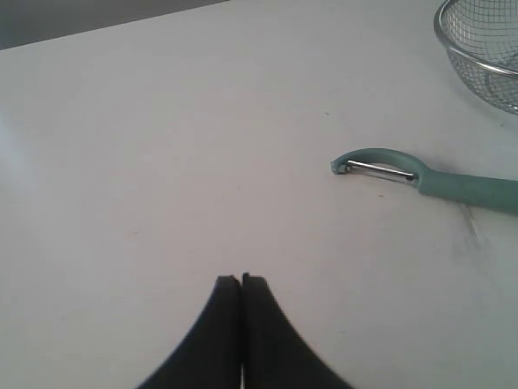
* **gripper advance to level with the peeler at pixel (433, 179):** 18.0 cm.
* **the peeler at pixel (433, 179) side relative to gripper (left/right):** Right.
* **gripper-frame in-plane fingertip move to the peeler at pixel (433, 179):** 13.4 cm right and 2.4 cm down.
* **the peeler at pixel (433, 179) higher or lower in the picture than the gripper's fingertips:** Higher.
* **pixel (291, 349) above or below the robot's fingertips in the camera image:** Below.
